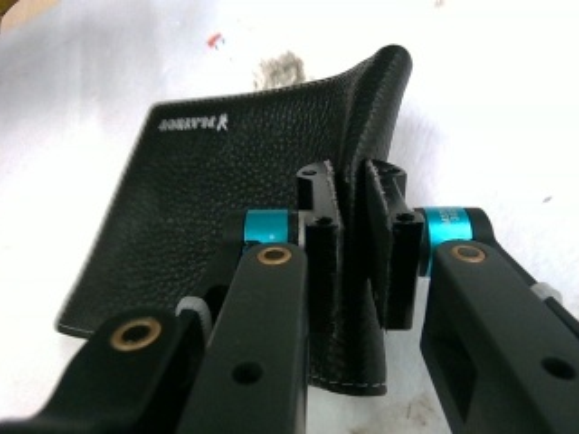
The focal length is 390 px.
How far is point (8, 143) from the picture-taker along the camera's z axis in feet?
0.72

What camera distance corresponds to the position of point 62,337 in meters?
0.15

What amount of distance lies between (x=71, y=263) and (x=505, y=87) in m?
0.18

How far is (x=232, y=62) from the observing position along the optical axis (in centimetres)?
18.9

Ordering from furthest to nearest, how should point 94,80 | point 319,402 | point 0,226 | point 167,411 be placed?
point 94,80 → point 0,226 → point 319,402 → point 167,411

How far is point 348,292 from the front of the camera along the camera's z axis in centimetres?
9.5

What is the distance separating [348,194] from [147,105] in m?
0.13

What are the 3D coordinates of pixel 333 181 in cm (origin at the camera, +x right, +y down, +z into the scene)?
(1.2, -0.9, 10.4)

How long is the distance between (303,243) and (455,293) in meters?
0.03

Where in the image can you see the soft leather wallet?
[232, 208]

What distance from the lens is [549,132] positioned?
12.0cm

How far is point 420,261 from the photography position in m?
0.09

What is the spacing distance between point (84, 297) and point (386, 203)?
0.387 feet

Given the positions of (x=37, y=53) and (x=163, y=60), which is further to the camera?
(x=37, y=53)

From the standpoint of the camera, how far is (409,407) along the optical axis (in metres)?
0.10

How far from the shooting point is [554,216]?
0.356 feet

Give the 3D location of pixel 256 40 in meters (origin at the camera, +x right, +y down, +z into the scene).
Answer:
(-0.016, -0.085, 0.190)

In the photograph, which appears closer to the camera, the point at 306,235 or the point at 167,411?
the point at 167,411
